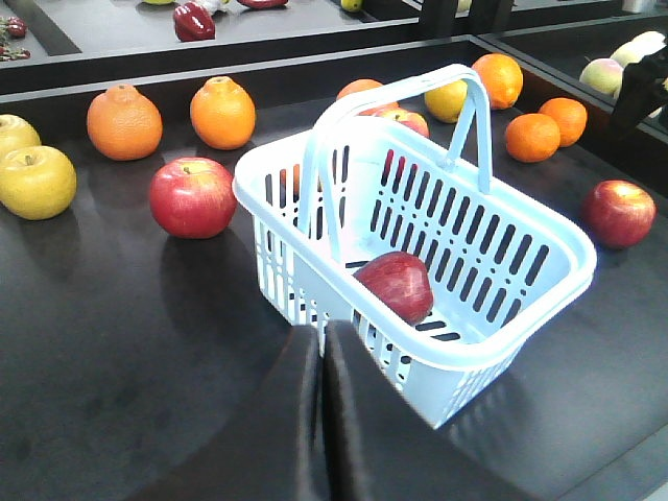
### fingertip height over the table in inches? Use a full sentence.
The tool tip's height over the table is 11.7 in.

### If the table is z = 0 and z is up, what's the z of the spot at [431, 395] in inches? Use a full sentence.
Relative to the table, the height of the spot at [431, 395] is 2.8 in.

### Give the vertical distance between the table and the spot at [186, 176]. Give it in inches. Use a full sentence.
The spot at [186, 176] is 3.0 in above the table.

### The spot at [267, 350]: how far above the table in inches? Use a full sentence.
Relative to the table, the height of the spot at [267, 350] is 0.0 in.

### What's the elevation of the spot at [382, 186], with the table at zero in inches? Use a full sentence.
Relative to the table, the height of the spot at [382, 186] is 3.3 in.

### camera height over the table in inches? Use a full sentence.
The camera is 15.7 in above the table.

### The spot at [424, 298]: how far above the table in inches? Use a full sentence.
Relative to the table, the height of the spot at [424, 298] is 2.3 in.

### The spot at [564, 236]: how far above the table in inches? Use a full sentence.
Measured up from the table, the spot at [564, 236] is at 5.6 in.

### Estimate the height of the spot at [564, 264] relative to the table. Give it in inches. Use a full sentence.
The spot at [564, 264] is 5.0 in above the table.

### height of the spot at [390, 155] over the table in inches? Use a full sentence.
Relative to the table, the height of the spot at [390, 155] is 4.7 in.

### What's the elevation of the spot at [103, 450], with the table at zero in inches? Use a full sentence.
Relative to the table, the height of the spot at [103, 450] is 0.0 in.

